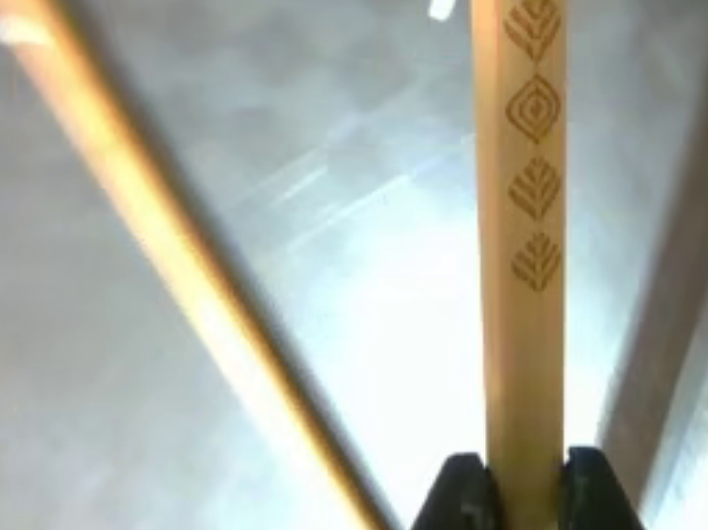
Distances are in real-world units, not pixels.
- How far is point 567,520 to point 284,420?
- 124 mm
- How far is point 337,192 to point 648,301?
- 61 mm
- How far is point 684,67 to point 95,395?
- 143 mm
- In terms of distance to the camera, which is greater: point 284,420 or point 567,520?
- point 284,420
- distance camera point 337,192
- 172 mm
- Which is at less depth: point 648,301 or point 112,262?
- point 648,301
